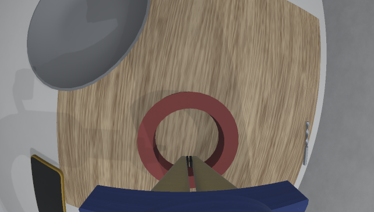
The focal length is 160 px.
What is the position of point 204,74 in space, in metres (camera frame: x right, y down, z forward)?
(0.020, -0.036, 0.184)

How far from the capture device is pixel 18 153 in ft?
0.558

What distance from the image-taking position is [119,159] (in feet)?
0.608

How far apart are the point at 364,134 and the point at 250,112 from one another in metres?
0.437

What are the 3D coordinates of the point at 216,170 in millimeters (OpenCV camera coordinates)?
(33, 72, 171)

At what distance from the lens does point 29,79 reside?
0.164 meters

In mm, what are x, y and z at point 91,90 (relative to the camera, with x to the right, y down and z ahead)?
(-117, -19, 175)

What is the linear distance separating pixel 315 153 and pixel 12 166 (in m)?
0.864

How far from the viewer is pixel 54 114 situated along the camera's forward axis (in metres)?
0.173

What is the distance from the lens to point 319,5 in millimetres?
188

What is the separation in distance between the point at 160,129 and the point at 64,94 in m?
0.138

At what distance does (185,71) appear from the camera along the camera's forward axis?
7.17 inches

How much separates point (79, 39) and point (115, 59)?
0.073 m

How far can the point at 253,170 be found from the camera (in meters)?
0.202

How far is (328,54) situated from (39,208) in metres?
0.941

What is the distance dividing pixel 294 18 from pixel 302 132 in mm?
175

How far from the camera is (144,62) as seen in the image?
177mm

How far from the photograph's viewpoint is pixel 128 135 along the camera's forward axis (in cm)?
18.4
